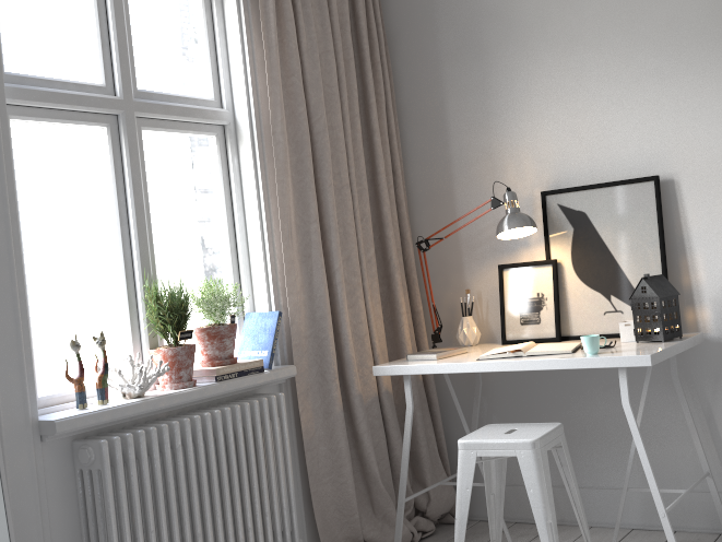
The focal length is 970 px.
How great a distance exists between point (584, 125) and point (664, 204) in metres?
0.46

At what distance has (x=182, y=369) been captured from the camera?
3225 mm

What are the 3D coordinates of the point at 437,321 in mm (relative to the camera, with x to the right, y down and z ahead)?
(326, 216, 4106)

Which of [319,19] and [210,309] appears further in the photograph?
[319,19]

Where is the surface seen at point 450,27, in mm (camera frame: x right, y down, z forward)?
(390, -1059, 4191)

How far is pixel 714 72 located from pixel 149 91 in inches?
81.8

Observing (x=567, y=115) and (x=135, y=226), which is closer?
(x=135, y=226)

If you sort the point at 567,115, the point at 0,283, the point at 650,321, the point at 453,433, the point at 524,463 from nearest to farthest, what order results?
the point at 0,283
the point at 524,463
the point at 650,321
the point at 567,115
the point at 453,433

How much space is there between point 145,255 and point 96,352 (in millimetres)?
365

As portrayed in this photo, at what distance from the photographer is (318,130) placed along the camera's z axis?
3799 millimetres

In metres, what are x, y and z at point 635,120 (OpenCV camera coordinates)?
(1.08, -0.59, 3.75)

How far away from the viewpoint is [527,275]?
3957 mm

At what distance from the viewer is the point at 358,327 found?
3.92 meters

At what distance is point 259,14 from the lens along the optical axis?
3.75m

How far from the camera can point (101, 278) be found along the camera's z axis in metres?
3.20

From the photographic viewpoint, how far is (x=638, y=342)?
3493 mm

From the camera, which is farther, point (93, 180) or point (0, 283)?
point (93, 180)

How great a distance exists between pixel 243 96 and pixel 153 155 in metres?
0.46

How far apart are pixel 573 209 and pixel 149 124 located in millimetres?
1681

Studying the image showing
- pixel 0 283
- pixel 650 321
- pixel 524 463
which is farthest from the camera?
pixel 650 321

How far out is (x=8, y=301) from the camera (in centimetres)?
275

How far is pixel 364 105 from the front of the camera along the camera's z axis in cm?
418

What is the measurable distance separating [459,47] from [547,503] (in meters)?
2.01
